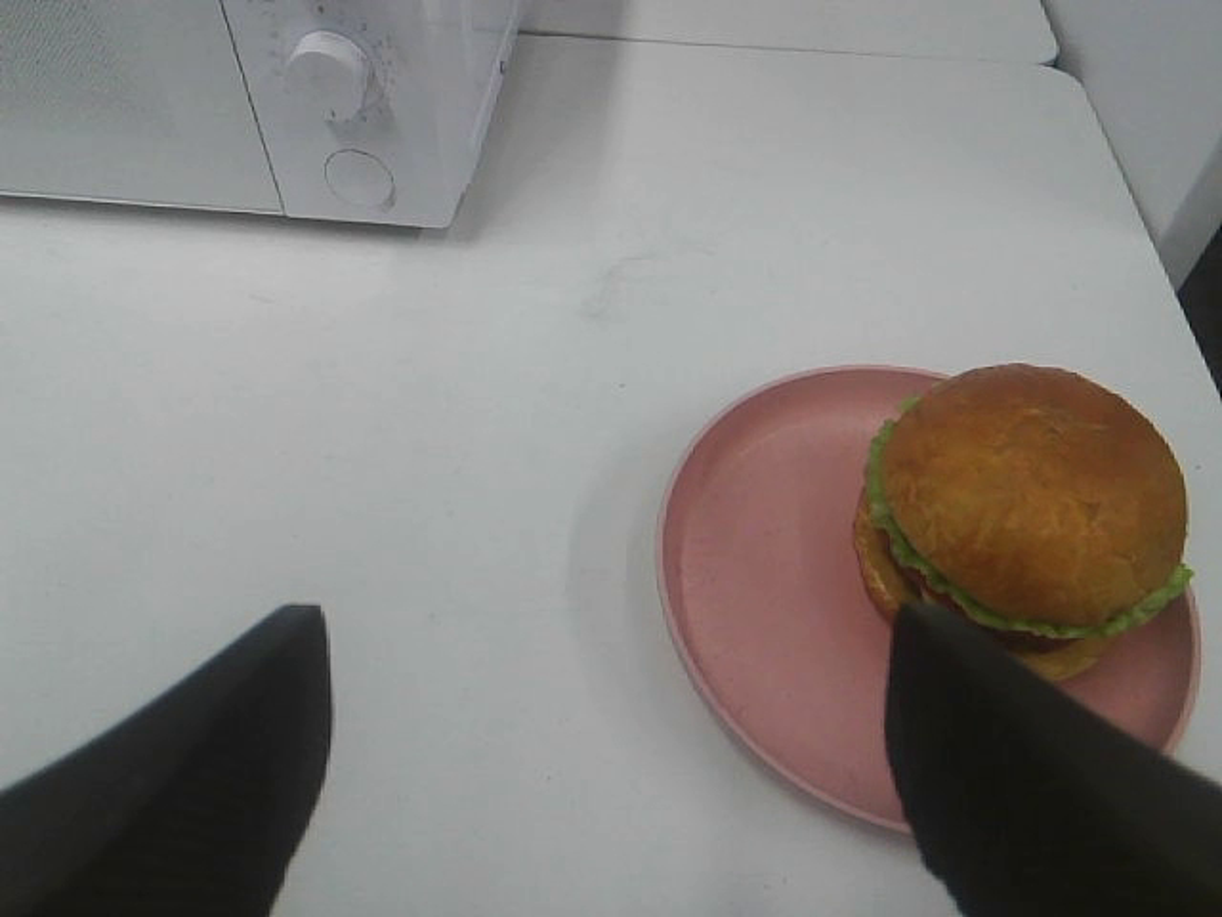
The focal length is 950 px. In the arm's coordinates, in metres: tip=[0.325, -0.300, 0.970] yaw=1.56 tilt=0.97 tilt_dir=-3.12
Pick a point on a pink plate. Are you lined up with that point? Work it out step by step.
Pink plate: at (764, 574)
Where the gripper would land if lowered straight down: below the image
Gap right in the image ≈ 0.059 m
Gap up in the image ≈ 0.129 m
Image right, in the arm's axes = (cos(yaw), sin(yaw)) = (cos(1.56), sin(1.56)) = (0.011, 1.000)
Image up, in the arm's axes = (-sin(yaw), cos(yaw)) = (-1.000, 0.011)
Move = gap right × image right + gap up × image up = 0.059 × (0.011, 1.000) + 0.129 × (-1.000, 0.011) = (-0.128, 0.060) m
New position = tip + move = (0.325, -0.300) + (-0.128, 0.060) = (0.197, -0.240) m
Length of the move = √((-0.128)² + 0.060²) = 0.141 m
Lined up (within 0.02 m)? 0.141 ≥ 0.02, so no
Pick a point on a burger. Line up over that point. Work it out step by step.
Burger: at (1022, 507)
Where the gripper would land if lowered straight down: below the image
Gap right in the image ≈ 0.129 m
Gap up in the image ≈ 0.109 m
Image right, in the arm's axes = (cos(yaw), sin(yaw)) = (cos(1.56), sin(1.56)) = (0.011, 1.000)
Image up, in the arm's axes = (-sin(yaw), cos(yaw)) = (-1.000, 0.011)
Move = gap right × image right + gap up × image up = 0.129 × (0.011, 1.000) + 0.109 × (-1.000, 0.011) = (-0.108, 0.130) m
New position = tip + move = (0.325, -0.300) + (-0.108, 0.130) = (0.217, -0.170) m
Length of the move = √((-0.108)² + 0.130²) = 0.169 m
Lined up before the move (within 0.02 m)? 0.169 ≥ 0.02, so no
